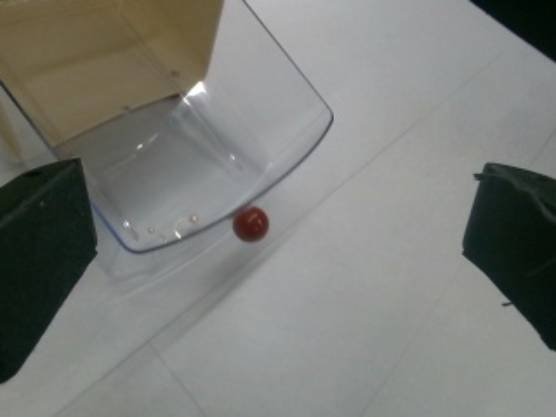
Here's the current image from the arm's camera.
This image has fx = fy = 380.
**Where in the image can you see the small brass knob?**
not found

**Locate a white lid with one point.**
not in frame

